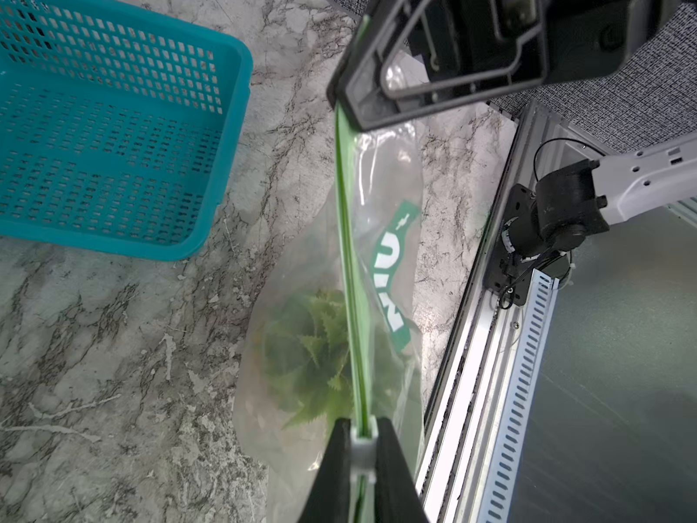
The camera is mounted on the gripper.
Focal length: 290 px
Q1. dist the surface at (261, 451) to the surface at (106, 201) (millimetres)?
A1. Close to 326 millimetres.

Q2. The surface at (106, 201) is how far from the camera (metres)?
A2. The camera is 0.357 metres from the surface at (106, 201).

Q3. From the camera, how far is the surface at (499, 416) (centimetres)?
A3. 38.3 centimetres from the camera.

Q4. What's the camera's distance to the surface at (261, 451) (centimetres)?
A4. About 31.3 centimetres.

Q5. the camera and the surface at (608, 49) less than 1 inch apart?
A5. No

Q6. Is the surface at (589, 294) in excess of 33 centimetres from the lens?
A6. Yes

